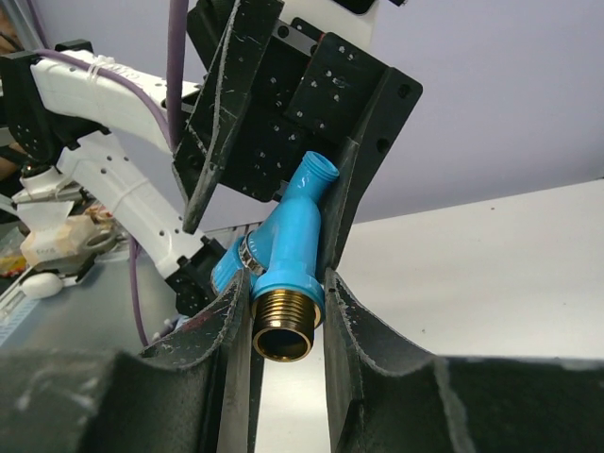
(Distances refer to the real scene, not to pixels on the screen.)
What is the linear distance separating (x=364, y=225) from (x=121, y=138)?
0.517 m

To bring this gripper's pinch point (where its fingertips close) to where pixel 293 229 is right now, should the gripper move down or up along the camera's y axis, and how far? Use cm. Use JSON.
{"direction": "up", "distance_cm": 2.0}

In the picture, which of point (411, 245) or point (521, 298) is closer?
point (521, 298)

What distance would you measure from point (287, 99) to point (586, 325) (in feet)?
1.540

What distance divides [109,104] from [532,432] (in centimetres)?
41.1

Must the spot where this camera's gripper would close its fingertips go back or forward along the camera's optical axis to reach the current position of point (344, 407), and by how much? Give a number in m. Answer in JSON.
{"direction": "back", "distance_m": 0.068}

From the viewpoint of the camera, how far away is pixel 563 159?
2.448 feet

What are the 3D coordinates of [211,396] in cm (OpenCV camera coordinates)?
(-1.6, 2.9, 6.4)

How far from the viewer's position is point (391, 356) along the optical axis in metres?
0.071

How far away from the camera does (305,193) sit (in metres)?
0.177

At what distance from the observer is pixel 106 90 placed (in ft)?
1.143

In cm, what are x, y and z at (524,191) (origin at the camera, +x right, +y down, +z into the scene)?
(47.5, -8.2, 78.4)

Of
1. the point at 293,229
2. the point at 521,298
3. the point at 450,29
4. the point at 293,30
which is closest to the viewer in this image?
the point at 293,229

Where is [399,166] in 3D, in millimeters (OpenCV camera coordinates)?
(201, -130, 761)

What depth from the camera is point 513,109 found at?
696 mm

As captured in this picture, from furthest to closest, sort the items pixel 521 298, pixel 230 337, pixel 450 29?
pixel 450 29, pixel 521 298, pixel 230 337

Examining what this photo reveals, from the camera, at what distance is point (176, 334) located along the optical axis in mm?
86

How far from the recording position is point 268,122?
20.5cm

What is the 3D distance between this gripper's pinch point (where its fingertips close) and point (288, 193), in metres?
0.048

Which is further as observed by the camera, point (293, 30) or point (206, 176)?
point (293, 30)

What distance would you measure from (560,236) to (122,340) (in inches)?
28.78

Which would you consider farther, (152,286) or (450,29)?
(152,286)

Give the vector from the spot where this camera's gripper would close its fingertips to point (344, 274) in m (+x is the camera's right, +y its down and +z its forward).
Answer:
(0.076, 0.055, 0.476)

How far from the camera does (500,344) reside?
45.0 cm

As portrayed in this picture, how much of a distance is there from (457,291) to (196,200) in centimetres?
47.4

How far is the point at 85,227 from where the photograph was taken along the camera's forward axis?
800 millimetres

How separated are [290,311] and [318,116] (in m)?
0.119
